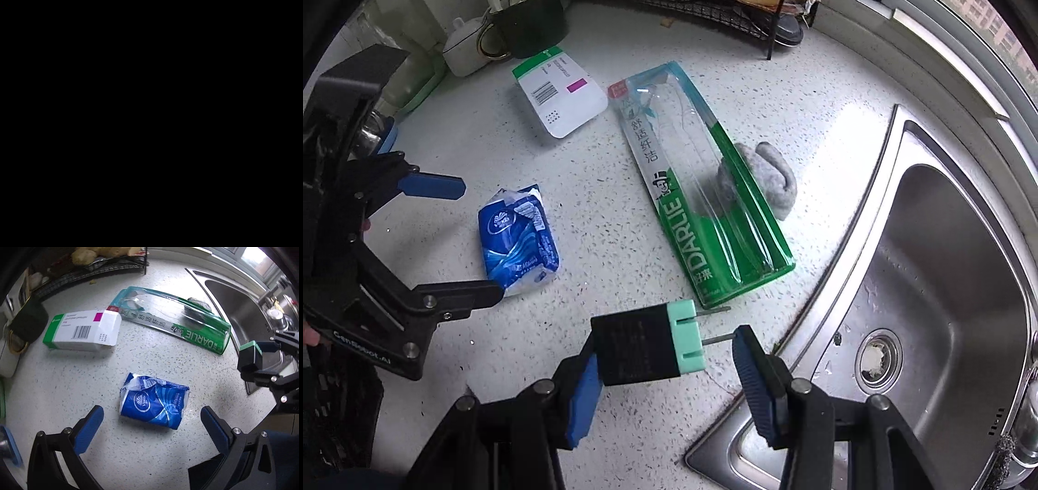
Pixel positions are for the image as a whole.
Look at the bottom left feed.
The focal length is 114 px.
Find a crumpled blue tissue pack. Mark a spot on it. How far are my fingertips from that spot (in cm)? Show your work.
Where the fingertips would meet: at (151, 402), depth ≈ 13.1 cm
Crumpled blue tissue pack: at (153, 402), depth ≈ 13.3 cm
Ahead = object depth - fingertip depth = 13.3 - 13.1 = 0.2 cm
Right of the fingertips ≈ 0.3 cm
Down from the fingertips ≈ 0.1 cm
Straight-line distance = √(ahead² + right² + down²) = √(0.2² + 0.3² + 0.1²) = 0.4 cm
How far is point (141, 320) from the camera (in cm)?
17.3
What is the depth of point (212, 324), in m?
0.167
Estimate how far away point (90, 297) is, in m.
0.188
